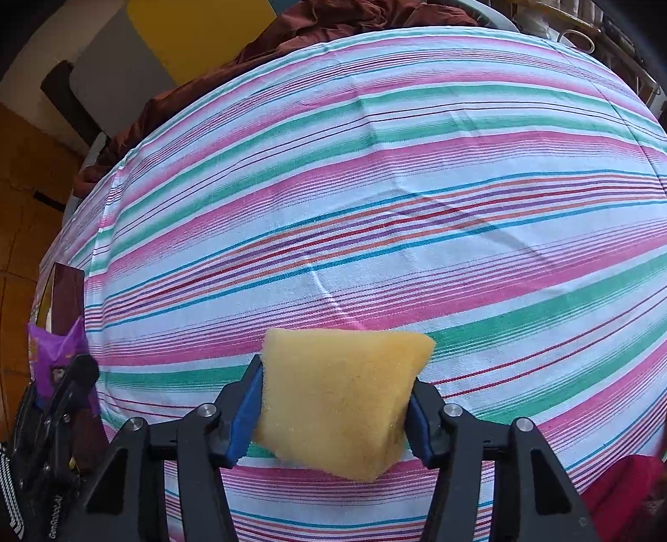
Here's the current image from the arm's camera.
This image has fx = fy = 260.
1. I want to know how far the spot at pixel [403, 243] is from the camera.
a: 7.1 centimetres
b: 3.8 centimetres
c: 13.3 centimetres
c
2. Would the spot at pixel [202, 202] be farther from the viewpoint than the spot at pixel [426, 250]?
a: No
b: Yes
b
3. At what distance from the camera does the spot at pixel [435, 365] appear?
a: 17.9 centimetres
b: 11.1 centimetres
b
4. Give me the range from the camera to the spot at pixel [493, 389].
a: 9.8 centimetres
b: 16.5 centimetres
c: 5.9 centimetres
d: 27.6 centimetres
a
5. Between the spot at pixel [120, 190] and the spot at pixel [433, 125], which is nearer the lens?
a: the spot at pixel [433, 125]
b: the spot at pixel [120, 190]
a
